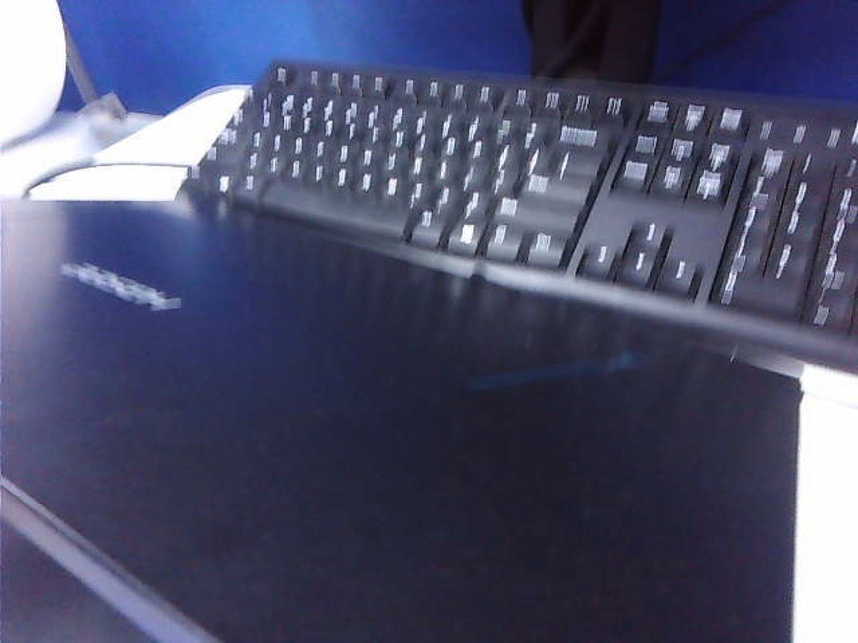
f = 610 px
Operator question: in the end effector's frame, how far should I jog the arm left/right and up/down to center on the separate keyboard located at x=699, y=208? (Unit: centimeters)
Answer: Right 14.0 cm, down 3.5 cm.
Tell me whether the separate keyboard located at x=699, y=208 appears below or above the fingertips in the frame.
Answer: Above.
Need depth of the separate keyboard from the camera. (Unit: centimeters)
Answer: About 31.7 cm.
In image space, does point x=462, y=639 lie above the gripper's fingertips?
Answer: No.
